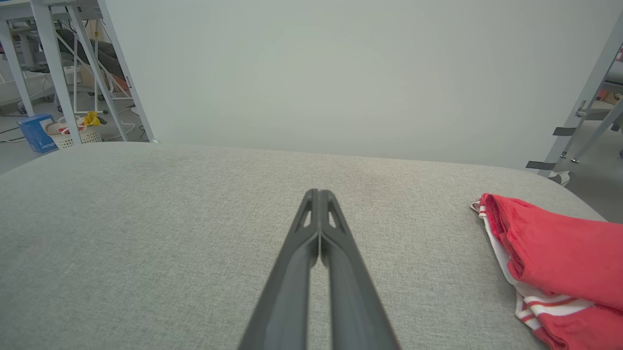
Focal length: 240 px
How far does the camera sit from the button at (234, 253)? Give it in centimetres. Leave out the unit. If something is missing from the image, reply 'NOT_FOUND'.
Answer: NOT_FOUND
What's the distance from my viewpoint to the grey table at (146, 223)? Give it in centimetres. Leave out the unit. If something is missing from the image, reply 'NOT_FOUND'.
Answer: 29.8
The folded red garment — depth? Give it in centimetres. Leave out the unit. If something is missing from the image, reply 'NOT_FOUND'.
Answer: 21.4
